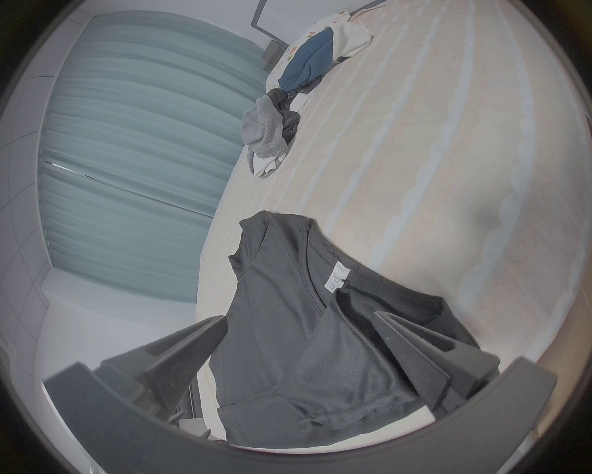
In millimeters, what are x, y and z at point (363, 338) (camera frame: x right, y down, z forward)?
(56, 84, 115)

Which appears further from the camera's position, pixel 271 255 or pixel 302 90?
pixel 302 90

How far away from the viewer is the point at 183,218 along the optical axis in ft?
4.894

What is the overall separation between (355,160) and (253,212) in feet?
1.028

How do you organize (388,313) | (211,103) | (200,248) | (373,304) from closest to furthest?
(388,313)
(373,304)
(211,103)
(200,248)

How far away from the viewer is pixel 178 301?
211.1 centimetres

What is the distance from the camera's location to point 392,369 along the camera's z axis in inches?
3.43

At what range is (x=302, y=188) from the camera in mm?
267

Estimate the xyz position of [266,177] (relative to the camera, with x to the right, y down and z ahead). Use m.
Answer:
(-0.081, -0.168, 0.426)

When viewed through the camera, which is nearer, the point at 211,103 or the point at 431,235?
the point at 431,235

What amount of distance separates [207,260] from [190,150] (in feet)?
3.358

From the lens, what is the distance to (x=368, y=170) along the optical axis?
16.7cm

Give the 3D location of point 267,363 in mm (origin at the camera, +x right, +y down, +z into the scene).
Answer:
(-45, 200, 213)

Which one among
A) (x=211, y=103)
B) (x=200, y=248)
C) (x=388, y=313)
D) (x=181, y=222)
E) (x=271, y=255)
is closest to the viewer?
(x=388, y=313)

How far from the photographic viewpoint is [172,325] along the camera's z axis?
1825 millimetres

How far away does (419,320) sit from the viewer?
90 mm

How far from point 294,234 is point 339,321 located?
139 millimetres

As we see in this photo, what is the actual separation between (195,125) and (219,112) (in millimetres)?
240

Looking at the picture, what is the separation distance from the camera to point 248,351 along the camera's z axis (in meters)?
0.266

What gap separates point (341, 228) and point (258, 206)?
287mm

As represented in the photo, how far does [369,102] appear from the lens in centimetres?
18.4

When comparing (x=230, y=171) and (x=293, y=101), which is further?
(x=230, y=171)

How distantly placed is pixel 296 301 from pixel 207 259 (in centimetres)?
97.9
